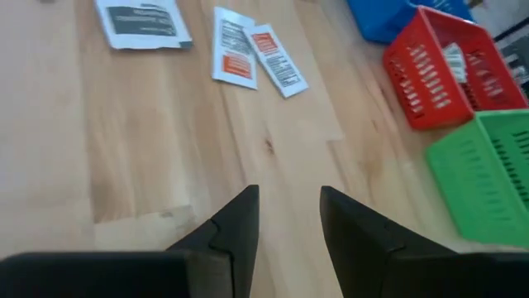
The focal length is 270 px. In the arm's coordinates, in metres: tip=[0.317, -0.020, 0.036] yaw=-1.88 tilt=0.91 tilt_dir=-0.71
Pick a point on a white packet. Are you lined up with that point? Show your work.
White packet: at (144, 25)
Going straight down, the gripper lands at: (241, 219)
Error right in the picture ~ -0.072 m
Error up in the picture ~ 0.111 m
Picture right, in the arm's axes = (cos(yaw), sin(yaw)) = (cos(-1.88), sin(-1.88)) = (-0.304, -0.953)
Picture up, in the arm's axes = (-sin(yaw), cos(yaw)) = (0.953, -0.304)
Move = error right * picture right + error up * picture up = -0.072 * (-0.304, -0.953) + 0.111 * (0.953, -0.304) = (0.128, 0.035) m
New position = tip + move = (0.317, -0.020) + (0.128, 0.035) = (0.445, 0.015) m
Length of the move = sqrt(0.128**2 + 0.035**2) = 0.133 m
Lined up (within 0.02 m)? 0.133 >= 0.02, so no
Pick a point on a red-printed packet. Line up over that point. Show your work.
Red-printed packet: at (234, 70)
Going straight down, the gripper lands at: (241, 219)
Error right in the picture ~ -0.011 m
Error up in the picture ~ 0.101 m
Picture right, in the arm's axes = (cos(yaw), sin(yaw)) = (cos(-1.88), sin(-1.88)) = (-0.304, -0.953)
Picture up, in the arm's axes = (-sin(yaw), cos(yaw)) = (0.953, -0.304)
Move = error right * picture right + error up * picture up = -0.011 * (-0.304, -0.953) + 0.101 * (0.953, -0.304) = (0.100, -0.020) m
New position = tip + move = (0.317, -0.020) + (0.100, -0.020) = (0.417, -0.040) m
Length of the move = sqrt(0.100**2 + (-0.020)**2) = 0.102 m
Already lined up (within 0.02 m)? 0.102 >= 0.02, so no
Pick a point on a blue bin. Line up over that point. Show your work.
Blue bin: at (383, 16)
Going straight down, the gripper lands at: (241, 219)
Error right in the picture ~ 0.129 m
Error up in the picture ~ 0.205 m
Picture right, in the arm's axes = (cos(yaw), sin(yaw)) = (cos(-1.88), sin(-1.88)) = (-0.304, -0.953)
Picture up, in the arm's axes = (-sin(yaw), cos(yaw)) = (0.953, -0.304)
Move = error right * picture right + error up * picture up = 0.129 * (-0.304, -0.953) + 0.205 * (0.953, -0.304) = (0.156, -0.185) m
New position = tip + move = (0.317, -0.020) + (0.156, -0.185) = (0.473, -0.205) m
Length of the move = sqrt(0.156**2 + (-0.185)**2) = 0.242 m
Already lined up (within 0.02 m)? 0.242 >= 0.02, so no
